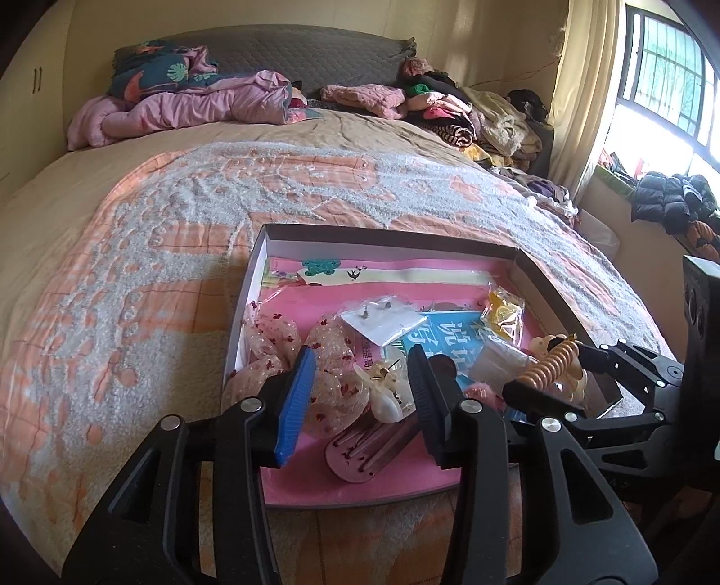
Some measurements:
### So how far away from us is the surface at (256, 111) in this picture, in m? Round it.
0.83

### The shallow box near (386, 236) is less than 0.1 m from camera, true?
No.

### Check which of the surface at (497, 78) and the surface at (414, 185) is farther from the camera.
surface at (497, 78)

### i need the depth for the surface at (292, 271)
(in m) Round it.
0.25

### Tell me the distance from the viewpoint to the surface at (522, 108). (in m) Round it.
1.41

